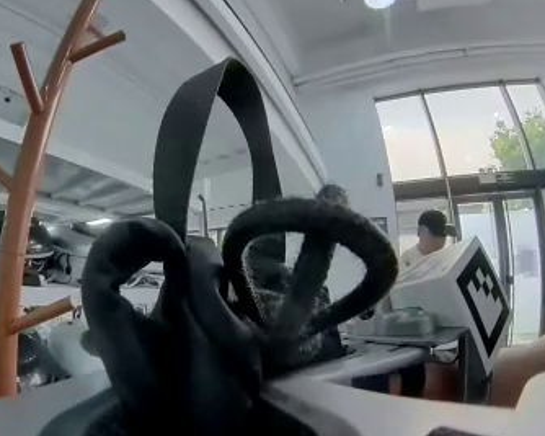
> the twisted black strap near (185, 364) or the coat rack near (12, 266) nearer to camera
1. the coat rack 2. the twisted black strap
2. the twisted black strap
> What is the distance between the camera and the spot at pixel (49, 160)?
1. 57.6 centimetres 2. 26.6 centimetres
1. 57.6 centimetres
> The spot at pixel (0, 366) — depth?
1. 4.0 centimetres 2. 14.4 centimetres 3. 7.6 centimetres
2. 14.4 centimetres
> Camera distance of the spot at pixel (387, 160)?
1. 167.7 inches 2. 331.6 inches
1. 167.7 inches
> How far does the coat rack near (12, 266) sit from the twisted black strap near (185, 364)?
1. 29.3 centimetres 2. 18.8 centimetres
1. 29.3 centimetres
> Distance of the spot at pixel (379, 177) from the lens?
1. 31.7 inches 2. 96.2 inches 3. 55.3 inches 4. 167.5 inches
4. 167.5 inches
